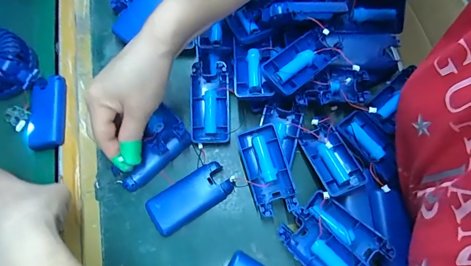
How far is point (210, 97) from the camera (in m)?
0.377
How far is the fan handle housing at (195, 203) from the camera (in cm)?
36.1
